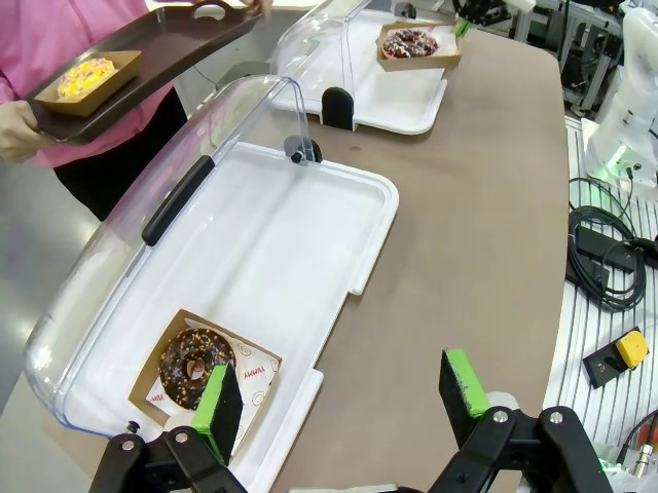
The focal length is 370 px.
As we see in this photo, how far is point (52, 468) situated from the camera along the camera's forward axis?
0.34 m

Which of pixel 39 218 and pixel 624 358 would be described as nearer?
pixel 624 358

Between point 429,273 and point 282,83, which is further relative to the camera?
point 429,273

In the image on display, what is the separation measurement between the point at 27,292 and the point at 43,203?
63.4cm

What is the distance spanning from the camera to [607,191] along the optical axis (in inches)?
26.87

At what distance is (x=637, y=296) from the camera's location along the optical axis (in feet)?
1.75

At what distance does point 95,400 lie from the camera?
372 millimetres

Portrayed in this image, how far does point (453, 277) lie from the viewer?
0.45m

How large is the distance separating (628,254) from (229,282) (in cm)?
75.0

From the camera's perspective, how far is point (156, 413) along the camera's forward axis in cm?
36.1

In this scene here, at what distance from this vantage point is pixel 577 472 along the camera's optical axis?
6.4cm

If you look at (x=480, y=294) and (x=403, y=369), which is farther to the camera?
(x=480, y=294)

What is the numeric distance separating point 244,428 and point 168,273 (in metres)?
0.24

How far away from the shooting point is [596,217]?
64.7 centimetres

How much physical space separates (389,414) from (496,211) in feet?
1.05

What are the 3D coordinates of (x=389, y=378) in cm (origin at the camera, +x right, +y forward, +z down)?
(6.7, 39.2, 14.0)

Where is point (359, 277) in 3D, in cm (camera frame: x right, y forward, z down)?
(3.6, 42.9, 3.0)

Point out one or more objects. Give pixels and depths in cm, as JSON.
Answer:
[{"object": "nut-topped chocolate donut", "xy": [193, 364], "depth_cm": 38.3}]
